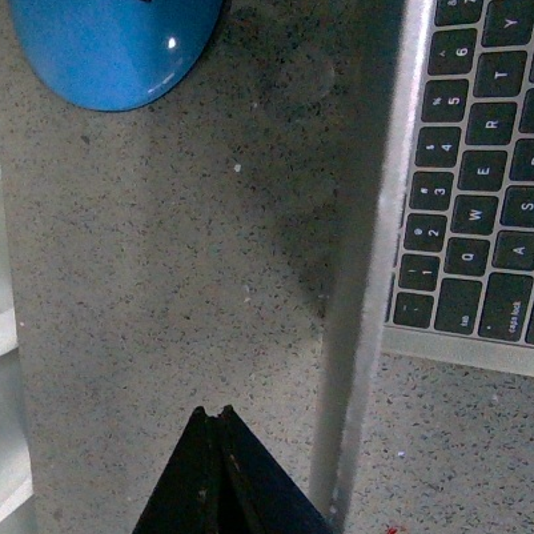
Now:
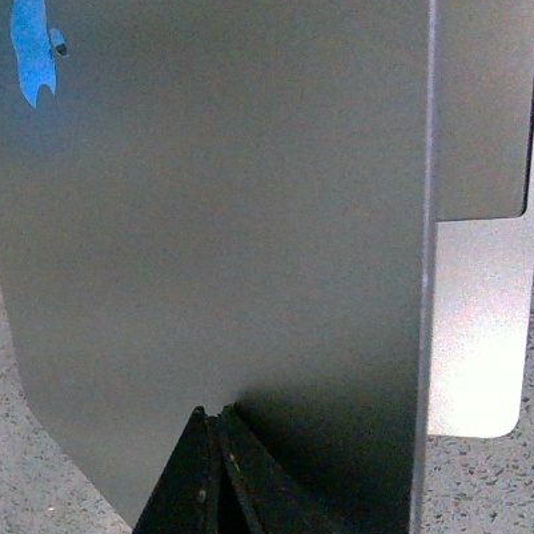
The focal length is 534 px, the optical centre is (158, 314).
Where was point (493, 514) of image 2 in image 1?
out of view
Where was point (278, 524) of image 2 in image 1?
on the gripper
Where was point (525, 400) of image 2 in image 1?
out of view
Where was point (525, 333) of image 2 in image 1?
out of view
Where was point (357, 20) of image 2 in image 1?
out of view
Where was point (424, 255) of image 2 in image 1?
moved
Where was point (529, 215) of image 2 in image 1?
out of view
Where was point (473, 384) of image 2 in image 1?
out of view
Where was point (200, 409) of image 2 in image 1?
on the gripper
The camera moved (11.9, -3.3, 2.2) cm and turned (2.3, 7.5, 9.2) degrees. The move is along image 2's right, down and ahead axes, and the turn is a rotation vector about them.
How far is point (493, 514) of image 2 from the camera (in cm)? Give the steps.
In image 1: out of view, so can't triangulate
Depth ≈ 20.8 cm
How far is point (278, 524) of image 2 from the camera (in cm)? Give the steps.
In image 1: it moves with the camera, so can't triangulate
Depth ≈ 6.9 cm
